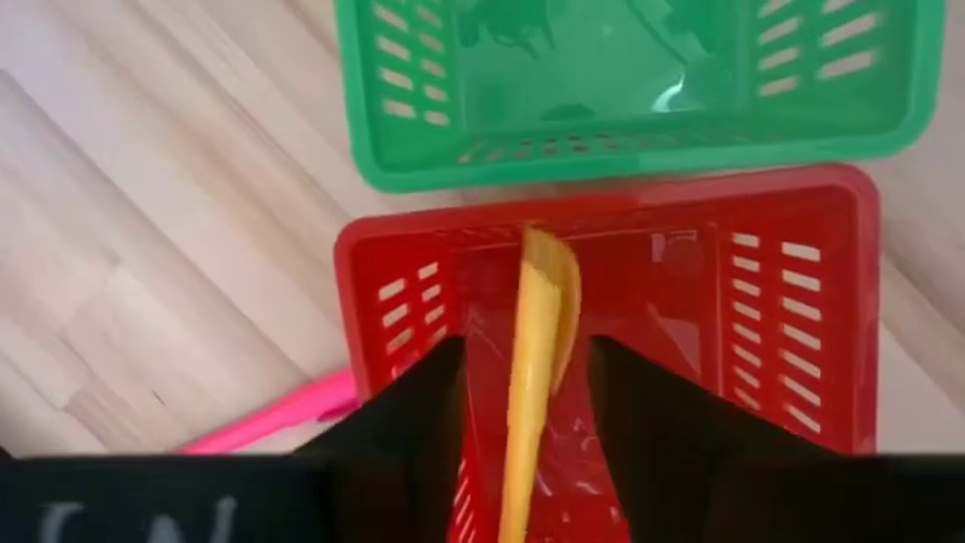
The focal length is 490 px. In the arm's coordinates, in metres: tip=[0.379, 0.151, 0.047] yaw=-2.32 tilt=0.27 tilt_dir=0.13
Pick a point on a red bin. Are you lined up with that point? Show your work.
Red bin: pixel (798, 302)
Where the gripper would land: (552, 305)
Gap right in the picture ≈ 0.062 m
Gap up in the picture ≈ 0.011 m
Picture right, in the arm's axes = (cos(yaw), sin(yaw)) = (cos(-2.32), sin(-2.32)) = (-0.681, -0.732)
Picture up, in the arm's axes = (-sin(yaw), cos(yaw)) = (0.732, -0.681)
Move = gap right × picture right + gap up × picture up = 0.062 × (-0.681, -0.732) + 0.011 × (0.732, -0.681) = (-0.034, -0.053) m
New position = tip + move = (0.379, 0.151) + (-0.034, -0.053) = (0.345, 0.098) m
Length of the move = √((-0.034)² + (-0.053)²) = 0.063 m
Lined up (within 0.02 m)? 0.063 ≥ 0.02, so no
